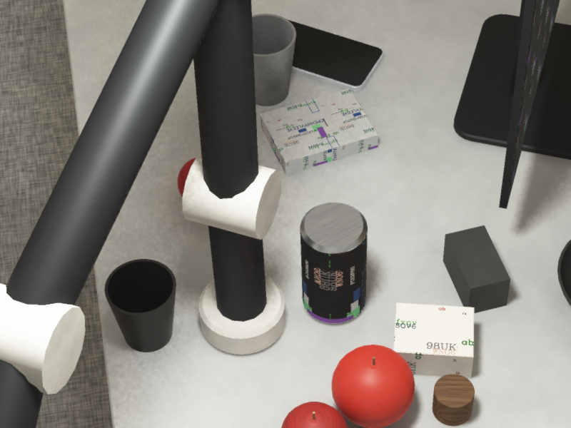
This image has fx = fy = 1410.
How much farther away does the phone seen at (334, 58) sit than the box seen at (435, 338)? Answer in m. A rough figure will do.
0.3 meters.

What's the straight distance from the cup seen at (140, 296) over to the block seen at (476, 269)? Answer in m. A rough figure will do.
0.3 meters.

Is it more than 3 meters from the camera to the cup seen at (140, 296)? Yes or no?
No.

